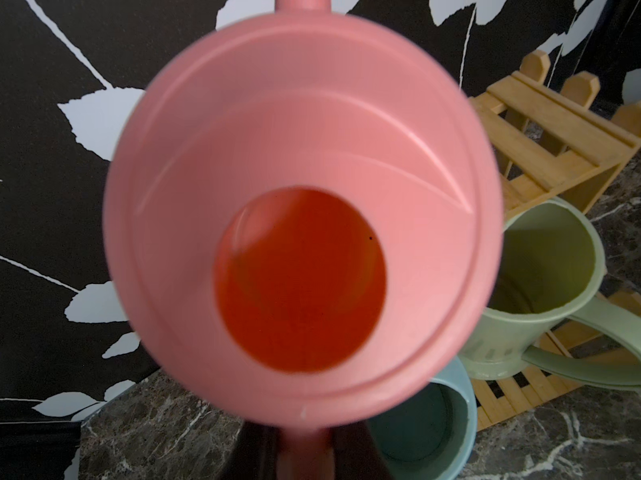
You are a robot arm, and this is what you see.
Operator: Between the spot at (52, 176) and the spot at (127, 32), what's closest to the camera?
Robot: spot at (127, 32)
Operator: What distance separates the spot at (49, 396) from the camera in cm? A rough figure will do. Digits only.
Robot: 43
Operator: Compare the depth of the spot at (30, 128) and the spot at (339, 65). Which is farther?
Robot: spot at (30, 128)
Operator: depth from camera for the spot at (488, 97)
In cm, please. A rough figure will do. Digits only.
Robot: 22
Operator: How far is the spot at (612, 308) from where the picture was taken in cm? A rough figure will do. Digits only.
Robot: 19
Operator: Estimate how far the spot at (612, 308) lies from the spot at (30, 128) in the physical scene. In cm, please. A rough figure will do. Digits only.
Robot: 45
Operator: How far is it from the spot at (127, 32) over to the spot at (488, 97) in cm? A rough figure will do. Digits only.
Robot: 29
